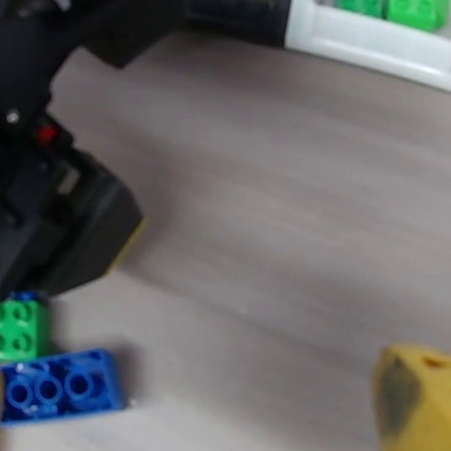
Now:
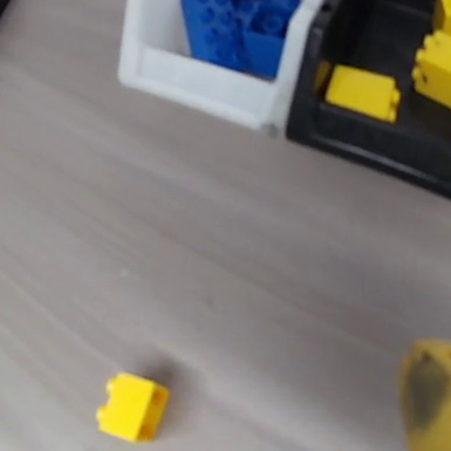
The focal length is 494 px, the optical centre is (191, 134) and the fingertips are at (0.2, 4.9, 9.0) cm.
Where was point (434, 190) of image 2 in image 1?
[246, 38]
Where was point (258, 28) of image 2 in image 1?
out of view
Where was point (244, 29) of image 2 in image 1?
out of view
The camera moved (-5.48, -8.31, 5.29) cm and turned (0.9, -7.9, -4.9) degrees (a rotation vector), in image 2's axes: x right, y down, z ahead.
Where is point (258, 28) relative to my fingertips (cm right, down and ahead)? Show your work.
Same point in image 1: out of view, so can't triangulate
Depth by eye ≈ 32.4 cm
Right of the camera ≈ 4.5 cm
Down from the camera ≈ -7.1 cm
Offset = (right, down, depth) − fingertips = (4.5, -7.1, 32.4) − (0.2, 4.9, 9.0) = (4.3, -12.0, 23.4) cm
Between the fingers? no
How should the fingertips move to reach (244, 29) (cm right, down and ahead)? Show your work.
Same point in image 1: out of view, so can't triangulate
Depth by eye ≈ 31.3 cm
Right of the camera ≈ 3.4 cm
Down from the camera ≈ -6.8 cm
Offset = (right, down, depth) − fingertips = (3.4, -6.8, 31.3) − (0.2, 4.9, 9.0) = (3.2, -11.7, 22.3) cm
Between the fingers? no
